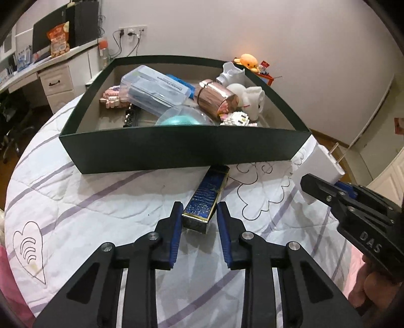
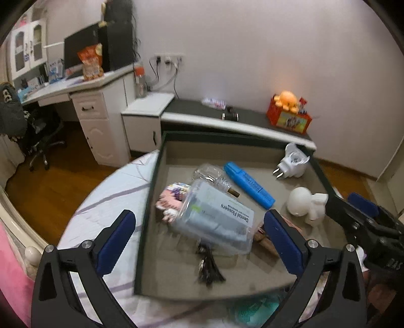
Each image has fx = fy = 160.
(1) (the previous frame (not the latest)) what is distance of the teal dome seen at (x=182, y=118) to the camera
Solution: The teal dome seen at (x=182, y=118) sits about 16.5 centimeters away.
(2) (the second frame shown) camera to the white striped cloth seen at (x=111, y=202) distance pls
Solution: Around 20.4 centimeters.
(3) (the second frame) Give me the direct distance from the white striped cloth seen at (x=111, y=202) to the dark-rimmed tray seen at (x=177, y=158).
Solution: They're about 13.3 centimeters apart.
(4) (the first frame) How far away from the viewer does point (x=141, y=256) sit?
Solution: Maybe 6.0 centimeters.
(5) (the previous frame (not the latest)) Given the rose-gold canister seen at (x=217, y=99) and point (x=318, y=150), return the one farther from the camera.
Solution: I'd go with the rose-gold canister seen at (x=217, y=99).
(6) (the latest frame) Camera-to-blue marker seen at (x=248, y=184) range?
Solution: Depth: 23.4 centimeters.
